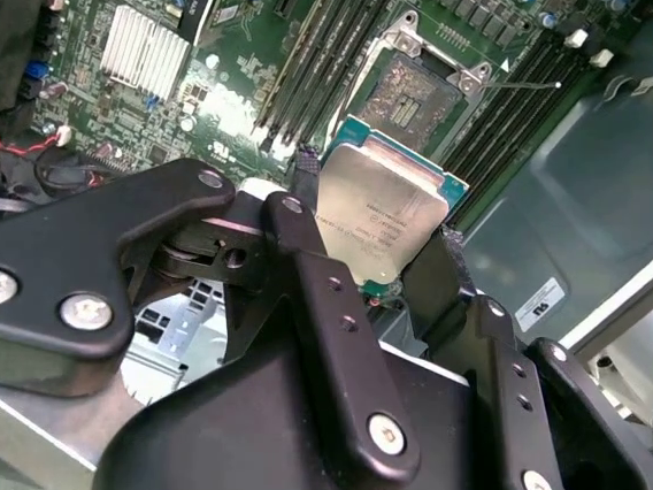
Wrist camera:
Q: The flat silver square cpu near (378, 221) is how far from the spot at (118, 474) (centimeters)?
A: 10.9
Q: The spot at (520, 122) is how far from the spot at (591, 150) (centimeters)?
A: 4.9
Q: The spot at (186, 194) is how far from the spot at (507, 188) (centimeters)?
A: 27.3
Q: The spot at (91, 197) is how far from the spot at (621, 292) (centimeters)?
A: 19.4
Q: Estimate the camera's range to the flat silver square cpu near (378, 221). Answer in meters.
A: 0.146
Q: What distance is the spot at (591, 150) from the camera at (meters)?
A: 0.262
